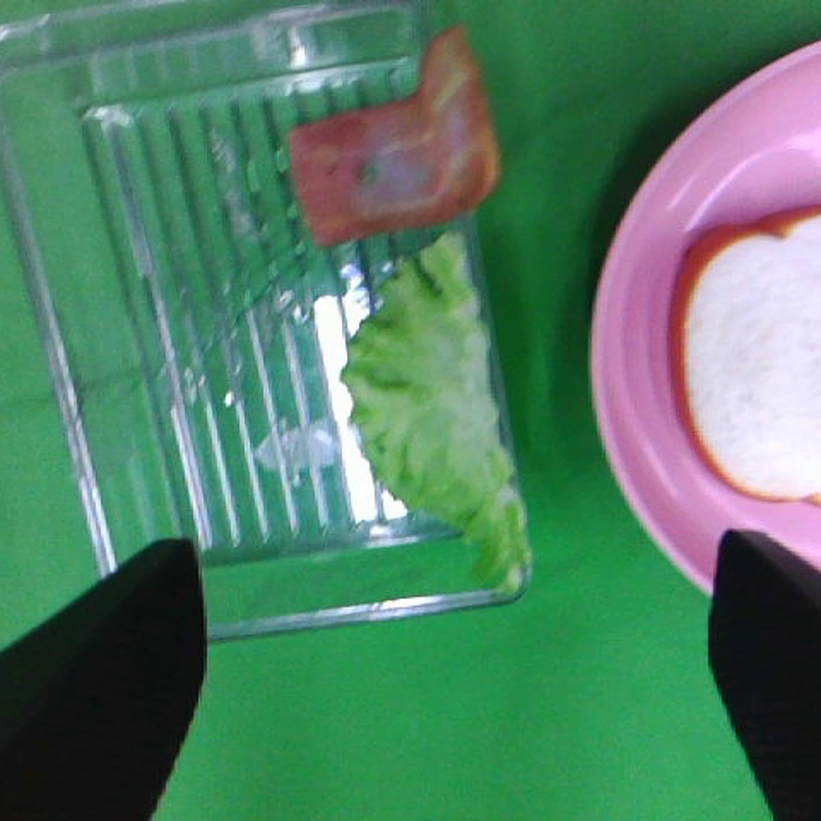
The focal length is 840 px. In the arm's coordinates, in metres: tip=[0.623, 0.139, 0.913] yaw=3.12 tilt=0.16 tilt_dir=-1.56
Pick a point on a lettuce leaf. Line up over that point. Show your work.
Lettuce leaf: at (426, 414)
Where the gripper would land: (448, 362)
Error right in the image: about -0.007 m
Error up in the image: about -0.018 m
Image right, in the arm's axes = (cos(yaw), sin(yaw)) = (cos(3.12), sin(3.12)) = (-1.000, 0.022)
Image up, in the arm's axes = (-sin(yaw), cos(yaw)) = (-0.022, -1.000)
Move = error right * image right + error up * image up = -0.007 * (-1.000, 0.022) + (-0.018) * (-0.022, -1.000) = (0.007, 0.018) m
New position = tip + move = (0.623, 0.139) + (0.007, 0.018) = (0.630, 0.157) m
Distance to move = sqrt(0.007^2 + 0.018^2) = 0.019 m
Lined up before moving (within 0.02 m)? 0.019 < 0.02, so yes
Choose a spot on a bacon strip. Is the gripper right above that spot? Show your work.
Bacon strip: at (407, 163)
Where the gripper would land: (448, 362)
Error right in the image: about -0.014 m
Error up in the image: about 0.068 m
Image right, in the arm's axes = (cos(yaw), sin(yaw)) = (cos(3.12), sin(3.12)) = (-1.000, 0.022)
Image up, in the arm's axes = (-sin(yaw), cos(yaw)) = (-0.022, -1.000)
Move = error right * image right + error up * image up = -0.014 * (-1.000, 0.022) + 0.068 * (-0.022, -1.000) = (0.013, -0.068) m
New position = tip + move = (0.623, 0.139) + (0.013, -0.068) = (0.636, 0.071) m
Distance to move = sqrt(0.013^2 + (-0.068)^2) = 0.069 m
Lined up (within 0.02 m)? 0.069 >= 0.02, so no
